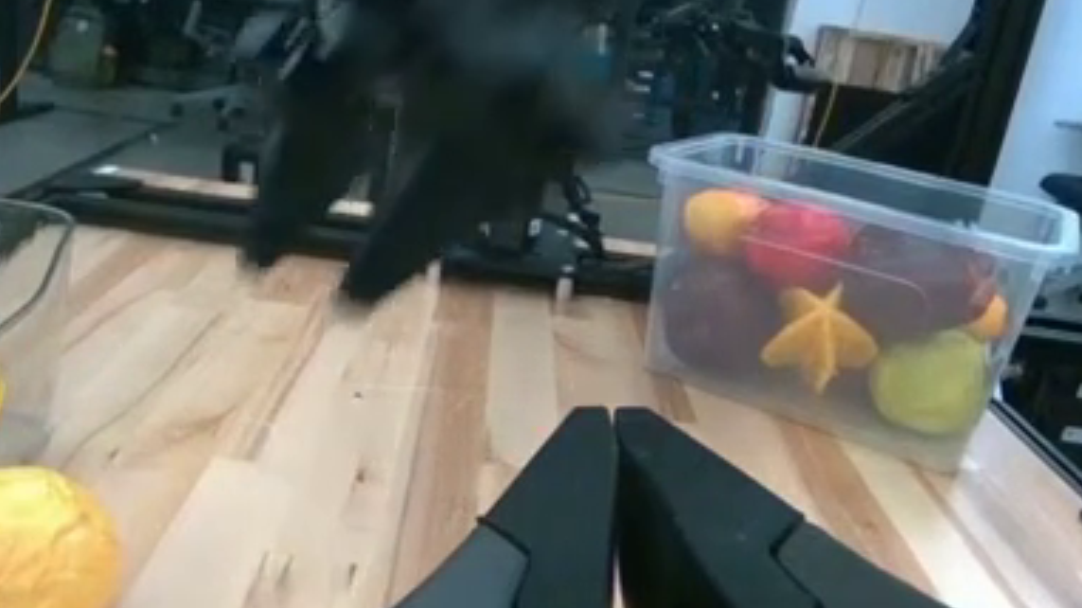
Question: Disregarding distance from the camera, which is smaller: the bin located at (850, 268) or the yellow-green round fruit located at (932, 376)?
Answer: yellow-green round fruit

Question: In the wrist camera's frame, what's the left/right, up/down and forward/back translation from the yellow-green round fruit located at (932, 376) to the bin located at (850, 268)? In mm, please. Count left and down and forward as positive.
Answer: (+48, -64, +3)

